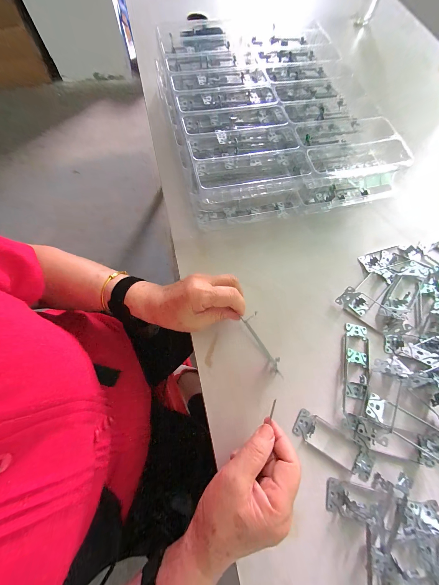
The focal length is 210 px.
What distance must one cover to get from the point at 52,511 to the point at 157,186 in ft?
4.896

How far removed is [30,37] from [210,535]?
101.62 inches

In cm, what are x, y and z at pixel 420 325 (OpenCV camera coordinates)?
(32.2, 5.3, 33.2)

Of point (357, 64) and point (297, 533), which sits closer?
point (297, 533)

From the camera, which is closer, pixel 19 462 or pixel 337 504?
pixel 19 462

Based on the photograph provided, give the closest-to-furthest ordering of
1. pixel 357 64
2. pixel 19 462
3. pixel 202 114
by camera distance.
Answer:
1. pixel 19 462
2. pixel 202 114
3. pixel 357 64

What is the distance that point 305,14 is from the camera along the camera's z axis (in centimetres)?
88.5

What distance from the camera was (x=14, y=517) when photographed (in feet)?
0.462

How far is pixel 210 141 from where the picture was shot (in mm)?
339

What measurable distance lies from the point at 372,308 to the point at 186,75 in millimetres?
522

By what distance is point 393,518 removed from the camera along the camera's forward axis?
24.7cm

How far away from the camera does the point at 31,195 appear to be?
1.313 meters

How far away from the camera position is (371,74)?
0.726 meters

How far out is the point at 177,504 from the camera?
1.108ft

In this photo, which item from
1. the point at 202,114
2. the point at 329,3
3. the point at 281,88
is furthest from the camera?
the point at 329,3

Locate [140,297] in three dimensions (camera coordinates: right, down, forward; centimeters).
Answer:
(-10.9, 0.7, 28.6)

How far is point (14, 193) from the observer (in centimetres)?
128.1

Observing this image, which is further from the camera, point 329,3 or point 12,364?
point 329,3

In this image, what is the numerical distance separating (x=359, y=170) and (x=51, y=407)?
0.467 metres

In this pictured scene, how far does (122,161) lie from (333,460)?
6.026 feet

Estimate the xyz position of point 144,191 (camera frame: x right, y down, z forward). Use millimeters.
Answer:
(-510, -683, 1406)

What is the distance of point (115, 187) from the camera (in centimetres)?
144.4

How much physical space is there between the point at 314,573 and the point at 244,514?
0.484 ft
